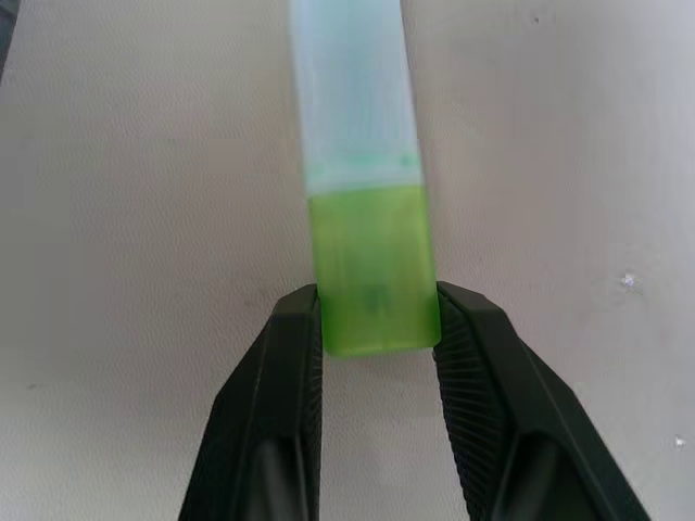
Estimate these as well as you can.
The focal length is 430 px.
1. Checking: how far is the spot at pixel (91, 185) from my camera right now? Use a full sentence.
Looking through the camera, the spot at pixel (91, 185) is about 0.101 m away.
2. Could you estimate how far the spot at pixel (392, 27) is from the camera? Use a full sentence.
The range from the camera to the spot at pixel (392, 27) is 0.091 m.
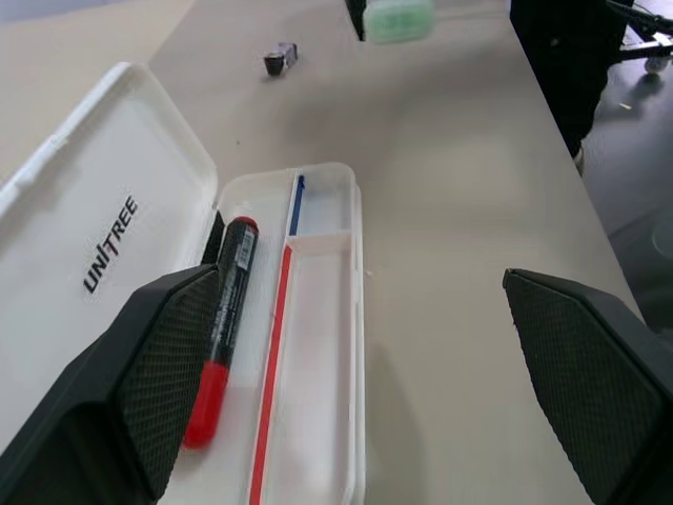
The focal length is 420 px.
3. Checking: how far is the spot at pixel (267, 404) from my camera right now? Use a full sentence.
Looking through the camera, the spot at pixel (267, 404) is about 0.166 m away.
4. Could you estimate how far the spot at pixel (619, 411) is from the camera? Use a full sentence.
The range from the camera to the spot at pixel (619, 411) is 0.063 m.
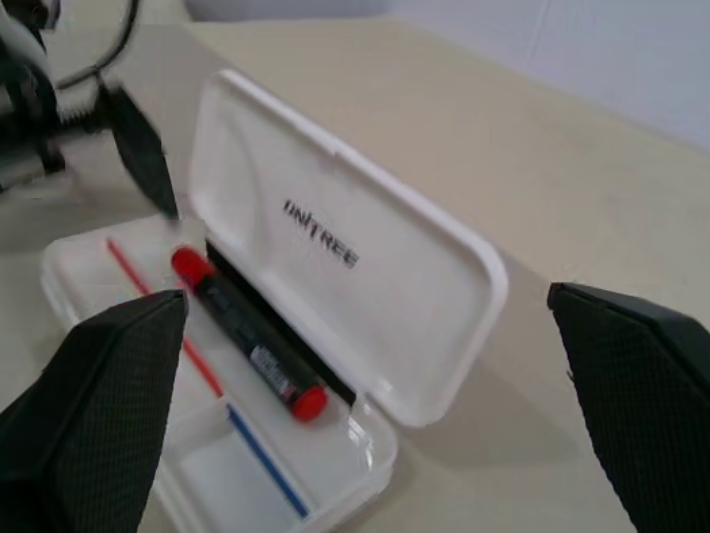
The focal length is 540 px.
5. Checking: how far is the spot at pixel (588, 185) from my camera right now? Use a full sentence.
Looking through the camera, the spot at pixel (588, 185) is about 0.503 m away.
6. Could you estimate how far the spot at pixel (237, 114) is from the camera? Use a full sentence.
The range from the camera to the spot at pixel (237, 114) is 0.250 m.
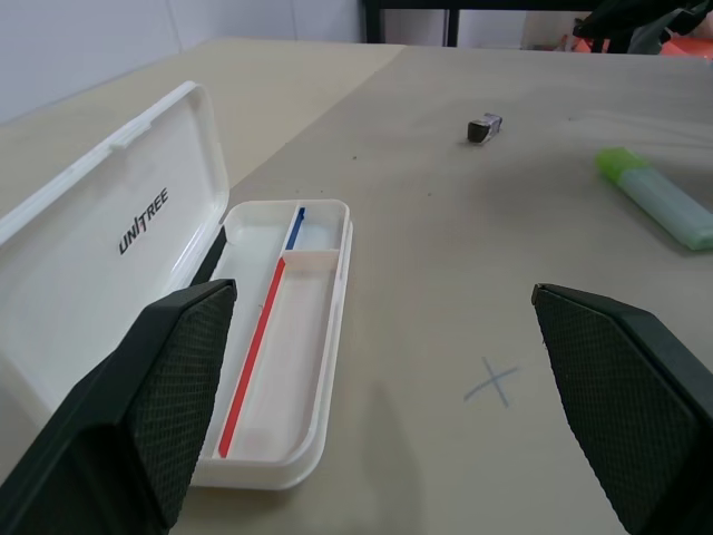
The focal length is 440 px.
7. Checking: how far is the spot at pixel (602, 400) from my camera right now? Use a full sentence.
Looking through the camera, the spot at pixel (602, 400) is about 0.076 m away.
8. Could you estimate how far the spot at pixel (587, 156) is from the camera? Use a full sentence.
The range from the camera to the spot at pixel (587, 156) is 0.380 m.
